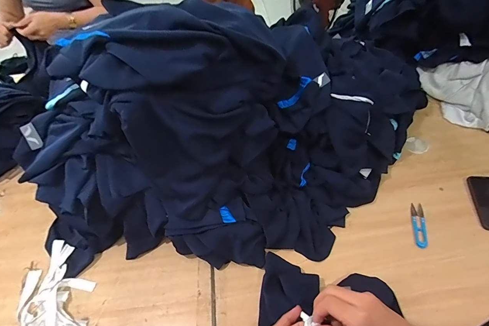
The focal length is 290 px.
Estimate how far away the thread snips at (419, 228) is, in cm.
67.0
